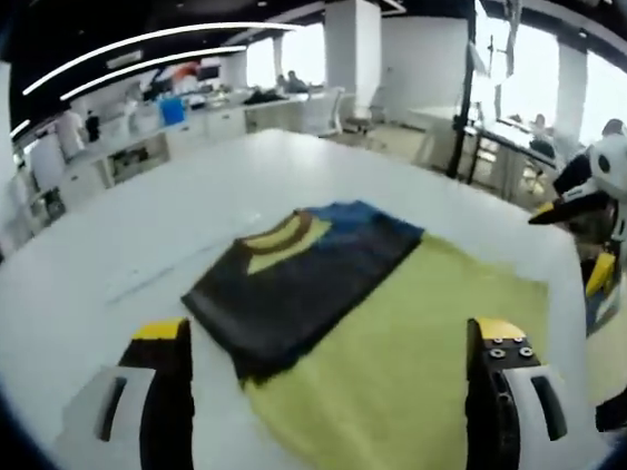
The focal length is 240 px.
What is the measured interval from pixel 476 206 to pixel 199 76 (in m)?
5.302

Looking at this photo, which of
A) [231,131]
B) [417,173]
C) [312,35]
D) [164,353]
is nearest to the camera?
[164,353]

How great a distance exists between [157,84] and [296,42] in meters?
3.448

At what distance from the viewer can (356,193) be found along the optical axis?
18.39 inches

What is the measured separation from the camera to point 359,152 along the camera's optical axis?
2.250 feet

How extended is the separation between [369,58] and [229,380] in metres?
4.576

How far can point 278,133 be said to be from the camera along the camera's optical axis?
0.914 metres

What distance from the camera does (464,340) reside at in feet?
0.647

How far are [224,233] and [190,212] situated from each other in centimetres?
12.6

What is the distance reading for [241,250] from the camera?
331 mm

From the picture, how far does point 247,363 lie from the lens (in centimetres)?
19.0

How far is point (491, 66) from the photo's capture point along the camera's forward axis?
2.861ft

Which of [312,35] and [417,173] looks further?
[312,35]

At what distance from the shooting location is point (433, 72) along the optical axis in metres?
3.154

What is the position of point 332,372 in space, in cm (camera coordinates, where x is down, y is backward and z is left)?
(12.7, -19.1, -1.6)

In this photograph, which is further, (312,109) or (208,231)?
(312,109)

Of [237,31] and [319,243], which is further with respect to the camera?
[237,31]

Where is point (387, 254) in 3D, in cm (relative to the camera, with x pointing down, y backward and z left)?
(2.7, -31.0, -9.9)

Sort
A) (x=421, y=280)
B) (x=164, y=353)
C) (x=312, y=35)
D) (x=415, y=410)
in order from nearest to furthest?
(x=164, y=353)
(x=415, y=410)
(x=421, y=280)
(x=312, y=35)

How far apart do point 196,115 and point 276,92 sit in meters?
0.930

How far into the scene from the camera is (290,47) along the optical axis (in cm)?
449.3

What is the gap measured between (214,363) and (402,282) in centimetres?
23.5

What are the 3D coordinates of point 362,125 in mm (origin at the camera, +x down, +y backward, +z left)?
(-1483, -2916, -653)
